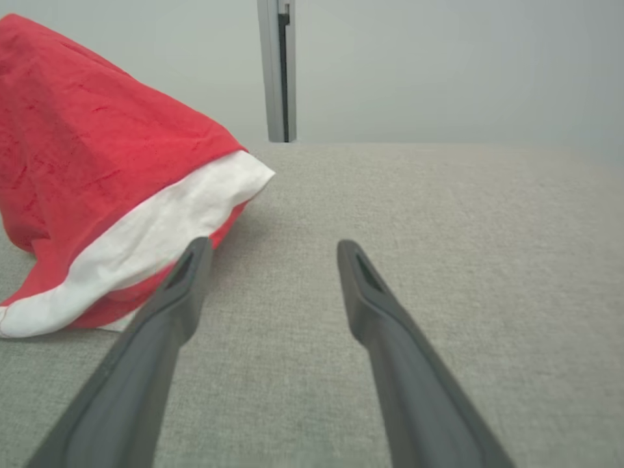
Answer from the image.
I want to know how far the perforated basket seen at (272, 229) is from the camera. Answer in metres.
Perforated basket not visible
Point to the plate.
Plate not found
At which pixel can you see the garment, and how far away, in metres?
(91, 169), 0.155 m
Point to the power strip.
Not in frame
